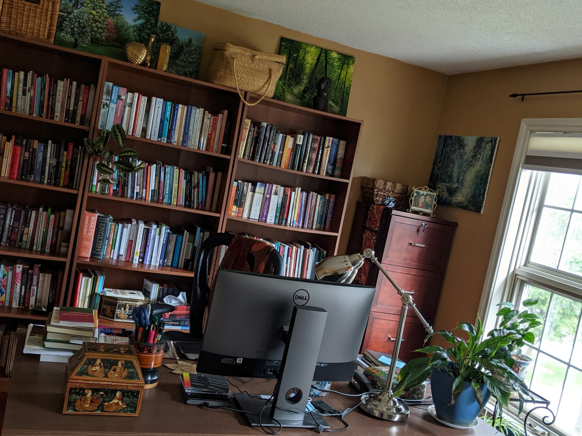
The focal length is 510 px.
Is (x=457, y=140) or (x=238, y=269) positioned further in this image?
(x=457, y=140)

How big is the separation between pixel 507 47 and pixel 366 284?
5.95 feet

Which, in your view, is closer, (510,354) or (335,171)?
(510,354)

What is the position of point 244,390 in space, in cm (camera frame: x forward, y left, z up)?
(177, 16, -60)

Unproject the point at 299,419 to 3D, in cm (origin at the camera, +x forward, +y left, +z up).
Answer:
(162, -3, -64)

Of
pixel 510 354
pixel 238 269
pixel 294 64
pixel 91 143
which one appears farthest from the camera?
pixel 294 64

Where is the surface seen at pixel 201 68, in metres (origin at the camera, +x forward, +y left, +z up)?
(3.47, 0.61, 1.02)

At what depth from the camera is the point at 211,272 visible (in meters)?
3.25

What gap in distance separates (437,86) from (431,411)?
289cm

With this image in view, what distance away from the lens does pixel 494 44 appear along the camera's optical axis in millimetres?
3110

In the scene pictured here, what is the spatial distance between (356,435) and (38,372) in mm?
1013

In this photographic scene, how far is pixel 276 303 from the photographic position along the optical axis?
1.61m

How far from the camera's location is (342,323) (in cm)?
172

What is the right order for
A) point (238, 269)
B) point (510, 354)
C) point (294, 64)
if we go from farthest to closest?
point (294, 64) → point (238, 269) → point (510, 354)

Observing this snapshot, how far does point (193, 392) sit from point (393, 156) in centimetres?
286

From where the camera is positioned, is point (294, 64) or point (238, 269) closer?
point (238, 269)

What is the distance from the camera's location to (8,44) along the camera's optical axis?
308 centimetres

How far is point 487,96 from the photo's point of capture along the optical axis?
3655 millimetres

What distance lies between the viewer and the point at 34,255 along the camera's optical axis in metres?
3.00

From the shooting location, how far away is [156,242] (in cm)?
337

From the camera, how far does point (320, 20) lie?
3.30 metres

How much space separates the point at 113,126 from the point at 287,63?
1.32 m

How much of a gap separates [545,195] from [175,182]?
2.35m
